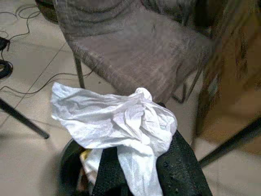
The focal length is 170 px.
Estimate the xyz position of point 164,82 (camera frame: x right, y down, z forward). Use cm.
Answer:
(9.9, -4.2, 48.9)

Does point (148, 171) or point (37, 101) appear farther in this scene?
point (37, 101)

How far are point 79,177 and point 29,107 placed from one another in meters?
0.538

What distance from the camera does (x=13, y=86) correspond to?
0.987m

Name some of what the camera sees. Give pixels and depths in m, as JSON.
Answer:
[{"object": "crumpled white plastic wrapper", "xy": [116, 118], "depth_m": 0.067}]

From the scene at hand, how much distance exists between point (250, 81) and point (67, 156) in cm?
62.0

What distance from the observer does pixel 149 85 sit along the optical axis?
18.82 inches

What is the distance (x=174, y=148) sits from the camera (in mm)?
63

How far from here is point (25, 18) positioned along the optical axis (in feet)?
4.435

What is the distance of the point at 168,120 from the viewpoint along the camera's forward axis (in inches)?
2.68

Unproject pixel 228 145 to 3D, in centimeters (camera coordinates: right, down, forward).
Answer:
(26.6, 13.4, 44.3)

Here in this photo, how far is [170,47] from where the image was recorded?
1.874 ft

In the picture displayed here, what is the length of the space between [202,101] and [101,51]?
0.588m

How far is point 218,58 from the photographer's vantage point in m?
0.795

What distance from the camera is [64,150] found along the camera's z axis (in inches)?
21.06

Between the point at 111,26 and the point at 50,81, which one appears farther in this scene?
the point at 50,81

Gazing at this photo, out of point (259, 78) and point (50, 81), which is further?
point (50, 81)
